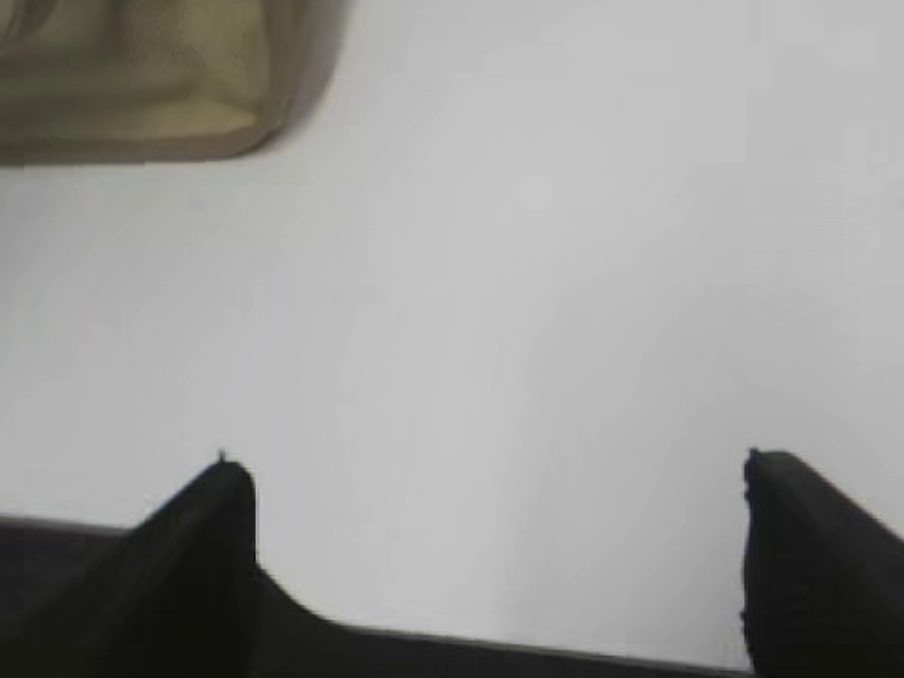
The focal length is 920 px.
claw alignment to the bag at [64, 40]: 16.7 cm to the left, 2.9 cm up
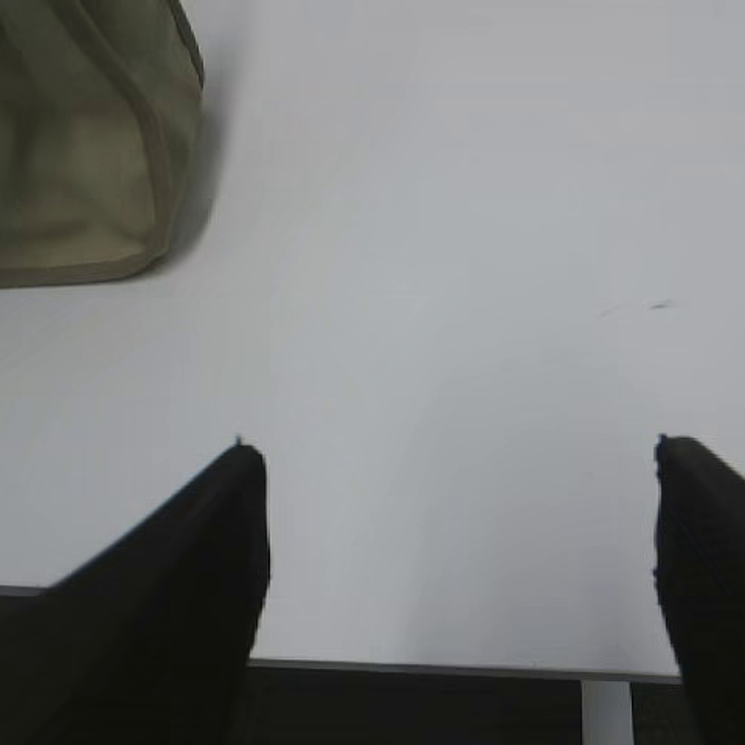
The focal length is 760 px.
claw alignment to the bag at [87, 86]: 16.7 cm to the left, 3.5 cm up
